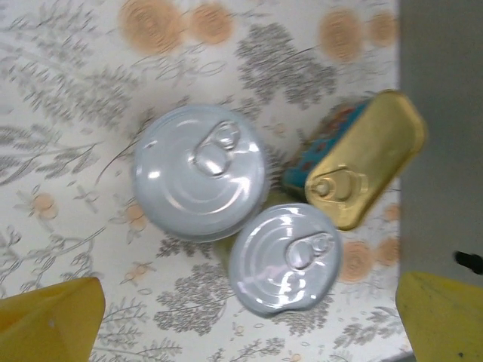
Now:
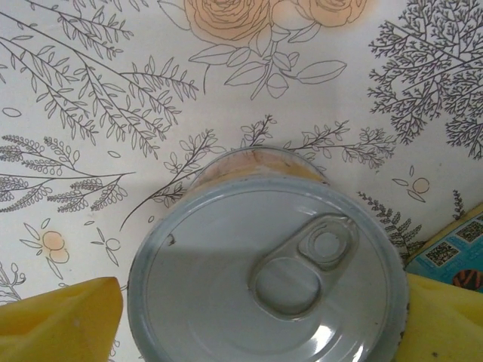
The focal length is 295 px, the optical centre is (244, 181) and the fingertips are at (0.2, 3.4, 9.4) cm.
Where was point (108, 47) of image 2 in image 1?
[76, 61]
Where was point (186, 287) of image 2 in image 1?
[162, 167]
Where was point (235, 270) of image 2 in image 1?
[186, 154]
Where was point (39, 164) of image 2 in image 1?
[28, 145]
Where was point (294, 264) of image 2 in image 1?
[213, 148]
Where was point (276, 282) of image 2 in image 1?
[206, 158]
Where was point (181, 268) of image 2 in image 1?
[158, 157]
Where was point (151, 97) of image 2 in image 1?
[109, 91]
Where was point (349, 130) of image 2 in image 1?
[233, 100]
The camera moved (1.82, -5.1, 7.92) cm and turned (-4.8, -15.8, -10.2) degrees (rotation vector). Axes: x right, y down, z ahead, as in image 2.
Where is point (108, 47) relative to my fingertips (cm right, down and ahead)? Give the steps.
Same point in image 1: (76, 61)
Lens distortion: small
Without the rotation = (76, 61) rotated by (4.8, 15.8, 10.2) degrees = (190, 25)
Parallax in x = 190 - 108 = 82 px
Pixels from centre = 190 - 244 = -54 px
Depth = (focal length · move right - pixels from centre · move ahead) / parallax = (295 · 1.82 - (-54) · 7.92) / 82 = (536.9 - (-427.68)) / 82 = 964.58 / 82 = 11.8 cm
Right of the camera = (x - centre x) · depth / focal length = (108 - 244) · 11.8 / 295 = -5.4 cm
Down from the camera = (y - centre y) · depth / focal length = (47 - 181) · 11.8 / 295 = -5.4 cm
Offset = (right, down, depth) - fingertips = (-5.4, -5.4, 11.8) - (0.2, 3.4, 9.4) = (-5.6, -8.8, 2.4) cm
Between the fingers? no
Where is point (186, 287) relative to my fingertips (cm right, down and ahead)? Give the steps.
Same point in image 1: (162, 167)
Lens distortion: small
Without the rotation = (162, 167) rotated by (4.8, 15.8, 10.2) degrees = (250, 136)
Parallax in y = 136 - 287 = -151 px
Pixels from centre = 136 - 181 = -45 px
Depth = (focal length · move down - pixels from centre · move ahead) / parallax = (295 · (-5.1) - (-45) · 7.92) / (-151) = (-1504.5 - (-356.4)) / (-151) = -1148.1 / (-151) = 7.6 cm
Right of the camera = (x - centre x) · depth / focal length = (186 - 244) · 7.6 / 295 = -1.5 cm
Down from the camera = (y - centre y) · depth / focal length = (287 - 181) · 7.6 / 295 = 2.7 cm
Offset = (right, down, depth) - fingertips = (-1.5, 2.7, 7.6) - (0.2, 3.4, 9.4) = (-1.7, -0.7, -1.8) cm
Between the fingers? maybe
